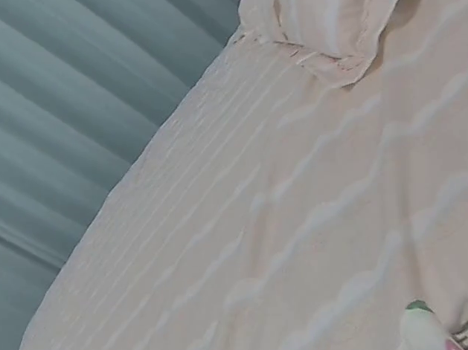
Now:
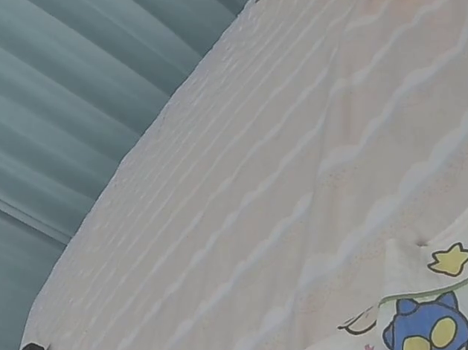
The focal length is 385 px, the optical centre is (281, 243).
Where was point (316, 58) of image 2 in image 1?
[256, 146]
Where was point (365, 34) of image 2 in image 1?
[297, 132]
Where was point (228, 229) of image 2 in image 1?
[161, 329]
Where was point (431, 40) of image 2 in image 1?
[346, 163]
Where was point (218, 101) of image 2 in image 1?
[182, 161]
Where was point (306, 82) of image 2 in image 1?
[243, 174]
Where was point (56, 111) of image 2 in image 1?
[47, 141]
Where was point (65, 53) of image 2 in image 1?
[54, 85]
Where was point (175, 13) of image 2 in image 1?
[162, 44]
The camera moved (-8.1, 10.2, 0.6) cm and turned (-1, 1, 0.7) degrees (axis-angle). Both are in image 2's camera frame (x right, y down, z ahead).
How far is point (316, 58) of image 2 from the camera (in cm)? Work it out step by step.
In image 1: (256, 146)
Lens distortion: too large to triangulate
Estimated depth ~ 43.6 cm
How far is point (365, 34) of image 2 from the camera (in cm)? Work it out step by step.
In image 1: (297, 132)
Lens distortion: too large to triangulate
Estimated depth ~ 37.1 cm
